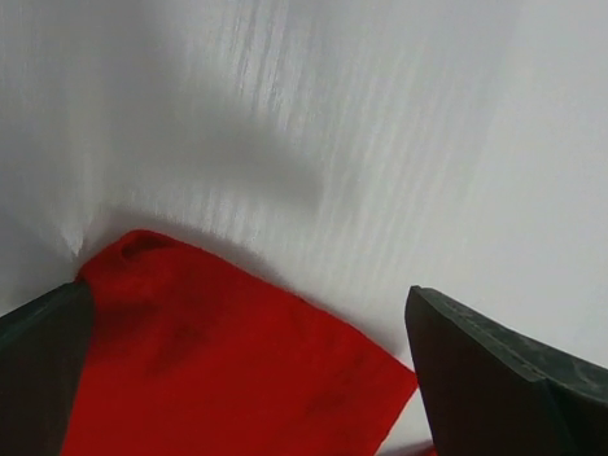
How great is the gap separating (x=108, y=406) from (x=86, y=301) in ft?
0.150

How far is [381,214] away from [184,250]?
67 millimetres

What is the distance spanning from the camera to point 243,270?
0.162 meters

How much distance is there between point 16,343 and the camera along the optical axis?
9.7 centimetres

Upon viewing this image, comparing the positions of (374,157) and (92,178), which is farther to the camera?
(374,157)

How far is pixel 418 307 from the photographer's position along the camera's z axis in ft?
0.458

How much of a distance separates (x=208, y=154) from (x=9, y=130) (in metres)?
0.047

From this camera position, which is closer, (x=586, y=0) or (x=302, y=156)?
(x=302, y=156)

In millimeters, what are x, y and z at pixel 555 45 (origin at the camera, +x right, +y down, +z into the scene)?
(79, -57, 181)

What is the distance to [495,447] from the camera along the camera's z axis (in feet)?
0.317

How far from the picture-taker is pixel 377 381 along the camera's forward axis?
210 millimetres

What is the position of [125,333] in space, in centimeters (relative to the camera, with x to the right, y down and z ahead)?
(-5.0, 3.0, 15.3)

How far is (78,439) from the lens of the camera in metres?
0.167

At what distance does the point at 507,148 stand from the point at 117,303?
5.32 inches

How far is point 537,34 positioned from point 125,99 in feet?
0.412

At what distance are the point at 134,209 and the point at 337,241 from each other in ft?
0.217

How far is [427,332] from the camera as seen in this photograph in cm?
13.2

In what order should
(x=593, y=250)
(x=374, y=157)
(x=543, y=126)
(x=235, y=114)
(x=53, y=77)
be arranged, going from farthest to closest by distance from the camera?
(x=593, y=250), (x=543, y=126), (x=374, y=157), (x=235, y=114), (x=53, y=77)

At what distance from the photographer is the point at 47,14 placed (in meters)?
0.111

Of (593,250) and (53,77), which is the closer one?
(53,77)

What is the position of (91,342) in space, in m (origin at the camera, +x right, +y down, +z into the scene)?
(-0.059, 0.032, 0.150)

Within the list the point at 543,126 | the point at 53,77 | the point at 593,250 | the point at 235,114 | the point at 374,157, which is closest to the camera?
the point at 53,77

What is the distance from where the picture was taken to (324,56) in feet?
0.478
